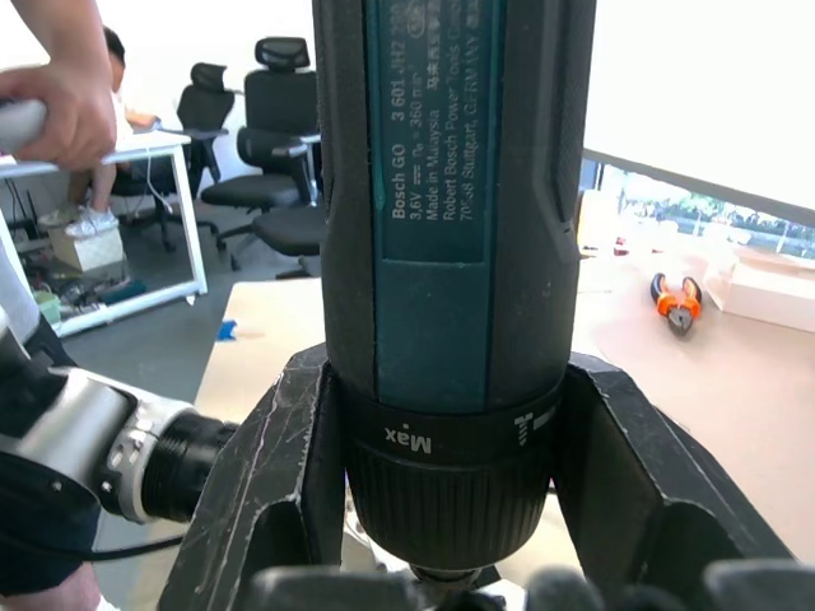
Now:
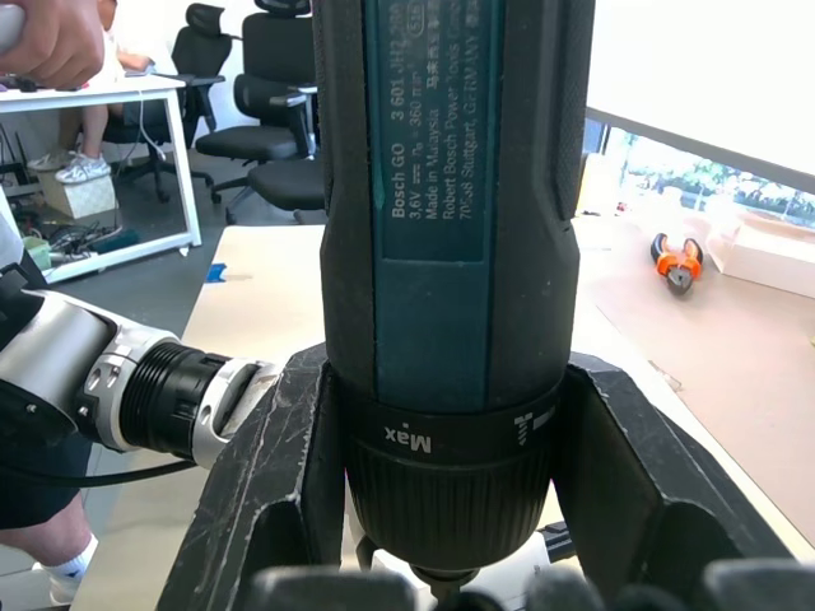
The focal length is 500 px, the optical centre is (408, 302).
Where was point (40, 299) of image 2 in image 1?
[64, 378]
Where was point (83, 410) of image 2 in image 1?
[106, 486]
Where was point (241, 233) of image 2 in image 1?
[250, 289]
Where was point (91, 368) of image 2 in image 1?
[112, 444]
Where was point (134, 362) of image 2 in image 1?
[155, 436]
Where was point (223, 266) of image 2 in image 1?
[233, 324]
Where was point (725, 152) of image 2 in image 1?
[717, 187]
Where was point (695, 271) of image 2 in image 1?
[695, 311]
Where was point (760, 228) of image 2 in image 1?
[755, 266]
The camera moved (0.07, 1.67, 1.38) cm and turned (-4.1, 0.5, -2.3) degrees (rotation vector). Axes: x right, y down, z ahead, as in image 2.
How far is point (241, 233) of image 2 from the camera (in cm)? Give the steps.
In image 1: (250, 289)
Lens distortion: small
Corrected for the turn = (250, 289) rotated by (4.1, -0.5, 2.3) degrees = (246, 247)
Parallax in y = 247 − 233 = 14 px
Pixels from centre = 247 − 302 = -55 px
Depth = (focal length × move down − pixels from centre × move ahead) ÷ parallax = (500 × 1.67 − (-55) × 1.38) ÷ 14 = (835 − (-75.9)) ÷ 14 = 910.9 ÷ 14 = 65.1 cm
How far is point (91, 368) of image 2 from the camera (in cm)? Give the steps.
In image 1: (112, 444)
Lens distortion: small
Corrected for the turn = (112, 444) rotated by (4.1, -0.5, 2.3) degrees = (106, 395)
Parallax in y = 395 − 368 = 27 px
Pixels from centre = 395 − 302 = 93 px
Depth = (focal length × move down − pixels from centre × move ahead) ÷ parallax = (500 × 1.67 − 93 × 1.38) ÷ 27 = (835 − 128.34) ÷ 27 = 706.66 ÷ 27 = 26.2 cm
